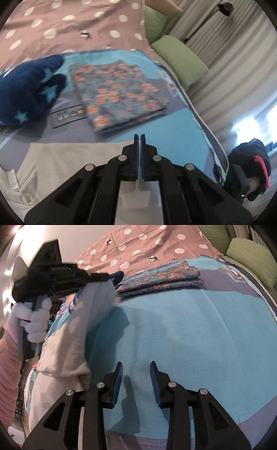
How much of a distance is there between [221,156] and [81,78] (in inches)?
31.54

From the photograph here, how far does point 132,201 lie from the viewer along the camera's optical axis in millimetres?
128

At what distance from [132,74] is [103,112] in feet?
0.633

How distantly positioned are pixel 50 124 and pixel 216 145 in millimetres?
760

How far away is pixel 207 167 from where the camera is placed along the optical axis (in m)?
0.323

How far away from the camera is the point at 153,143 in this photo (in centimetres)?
22.7

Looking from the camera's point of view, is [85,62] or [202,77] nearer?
[85,62]

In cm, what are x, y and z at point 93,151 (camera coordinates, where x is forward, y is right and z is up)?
(15.2, -7.2, -6.8)

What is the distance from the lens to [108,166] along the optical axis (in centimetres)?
6.7

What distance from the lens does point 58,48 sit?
0.981 feet

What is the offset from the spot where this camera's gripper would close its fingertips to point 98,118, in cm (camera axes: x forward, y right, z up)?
(3.8, -6.7, 2.0)

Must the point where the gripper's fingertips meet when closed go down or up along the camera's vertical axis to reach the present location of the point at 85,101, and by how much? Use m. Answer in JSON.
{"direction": "up", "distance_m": 0.050}

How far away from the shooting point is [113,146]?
0.170m

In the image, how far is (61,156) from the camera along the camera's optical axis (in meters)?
0.121

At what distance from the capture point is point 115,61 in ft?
1.342

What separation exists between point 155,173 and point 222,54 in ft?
3.729

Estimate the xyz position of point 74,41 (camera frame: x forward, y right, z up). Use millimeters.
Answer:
(361, -301, 323)

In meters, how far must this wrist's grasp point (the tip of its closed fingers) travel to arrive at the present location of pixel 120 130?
0.082

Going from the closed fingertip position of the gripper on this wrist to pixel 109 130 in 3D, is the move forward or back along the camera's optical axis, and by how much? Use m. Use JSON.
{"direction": "forward", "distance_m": 0.051}

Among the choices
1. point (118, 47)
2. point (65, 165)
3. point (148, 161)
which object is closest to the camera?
point (148, 161)

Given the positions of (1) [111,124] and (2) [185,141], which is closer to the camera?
(1) [111,124]

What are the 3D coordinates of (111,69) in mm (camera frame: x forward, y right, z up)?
(330, -90, 134)

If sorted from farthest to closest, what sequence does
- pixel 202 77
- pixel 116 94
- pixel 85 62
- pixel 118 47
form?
pixel 202 77 > pixel 118 47 > pixel 85 62 > pixel 116 94

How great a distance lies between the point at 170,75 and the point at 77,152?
64.5 centimetres

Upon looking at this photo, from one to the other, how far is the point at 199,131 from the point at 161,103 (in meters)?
0.296

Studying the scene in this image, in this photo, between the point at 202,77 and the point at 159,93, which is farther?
the point at 202,77

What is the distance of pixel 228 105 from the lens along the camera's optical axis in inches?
31.05
